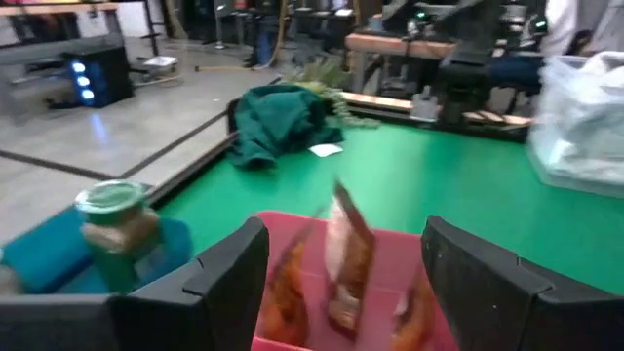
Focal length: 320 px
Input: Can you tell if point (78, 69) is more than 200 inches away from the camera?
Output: No
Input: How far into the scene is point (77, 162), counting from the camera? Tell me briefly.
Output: Maybe 86.3 inches.
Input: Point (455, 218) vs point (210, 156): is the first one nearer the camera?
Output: Yes
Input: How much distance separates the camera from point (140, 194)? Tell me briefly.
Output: 10.0 inches or so.
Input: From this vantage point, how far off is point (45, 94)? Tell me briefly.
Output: It's 117.4 inches away.
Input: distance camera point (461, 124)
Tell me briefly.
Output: 26.2 inches from the camera.
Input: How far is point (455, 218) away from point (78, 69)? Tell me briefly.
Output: 143.7 inches
